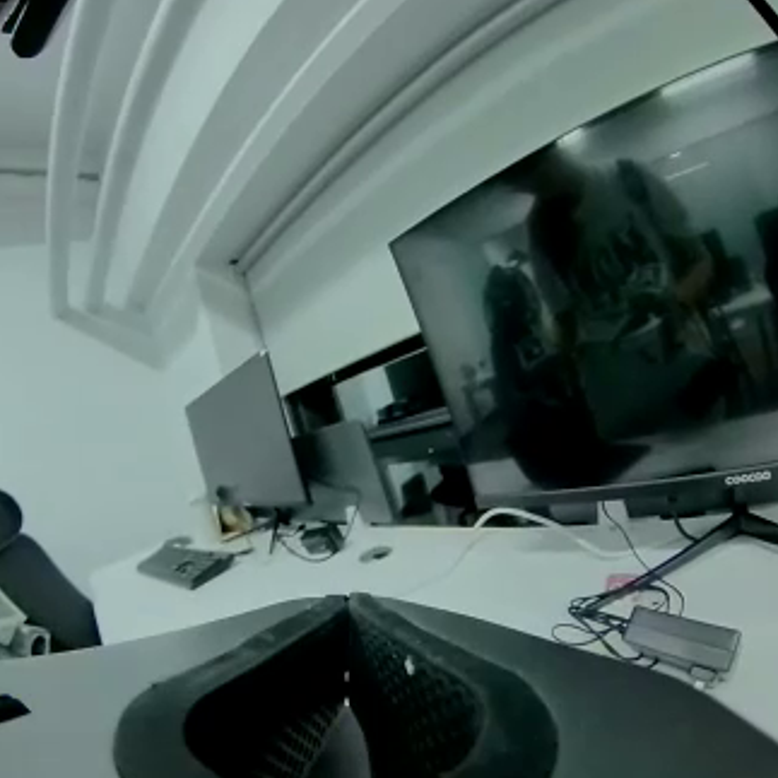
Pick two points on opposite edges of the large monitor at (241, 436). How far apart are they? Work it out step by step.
Physical span ≈ 35.3 cm
Endpoints: (225, 379), (261, 507)
Span in pixels = √((261 − 225)² + (507 − 379)²) = 133 px
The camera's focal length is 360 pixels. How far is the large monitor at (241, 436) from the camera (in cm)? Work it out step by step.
Distance from the camera = focal length × physical span ÷ span in pixels = 360 × 35.3 ÷ 133 = 95.5 cm
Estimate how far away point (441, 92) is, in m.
0.682
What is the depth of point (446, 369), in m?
0.428
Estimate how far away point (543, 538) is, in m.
0.497
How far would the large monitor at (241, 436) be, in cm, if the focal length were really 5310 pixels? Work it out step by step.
Distance from the camera = focal length × physical span ÷ span in pixels = 5310 × 35.3 ÷ 133 = 1409.3 cm
